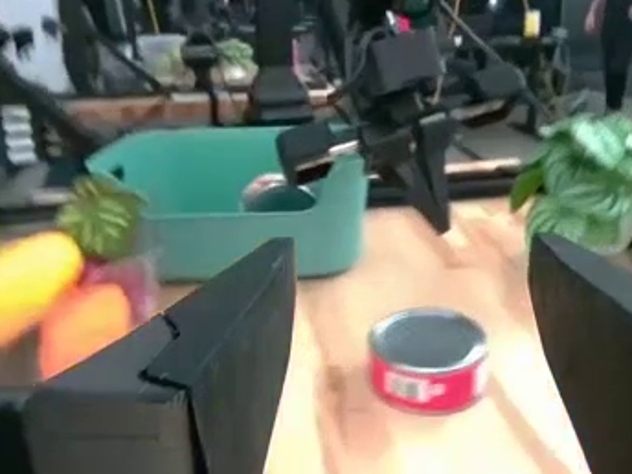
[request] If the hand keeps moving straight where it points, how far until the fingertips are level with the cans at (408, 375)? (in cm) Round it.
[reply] 22 cm
